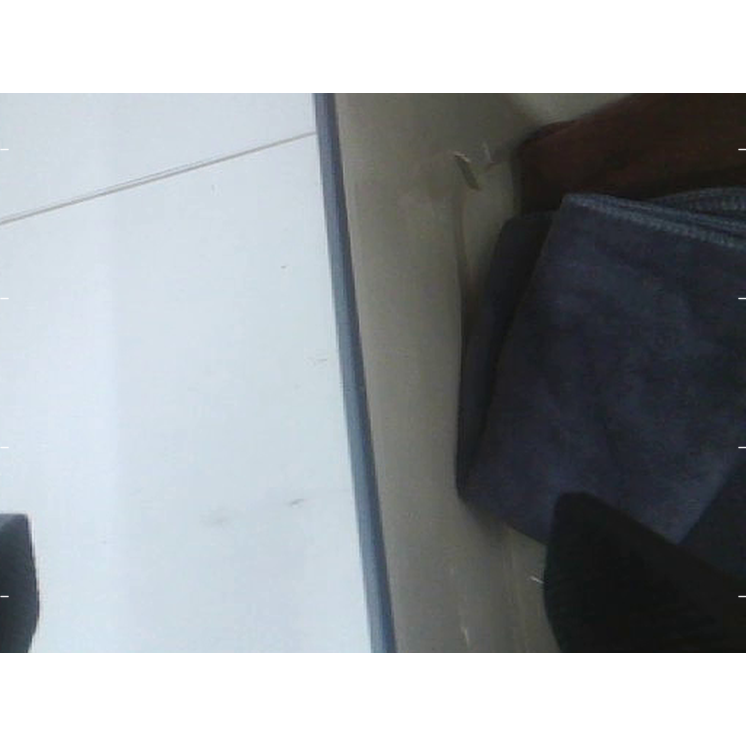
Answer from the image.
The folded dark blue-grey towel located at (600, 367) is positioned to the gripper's right.
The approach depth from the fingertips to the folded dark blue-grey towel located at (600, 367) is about 22 cm.
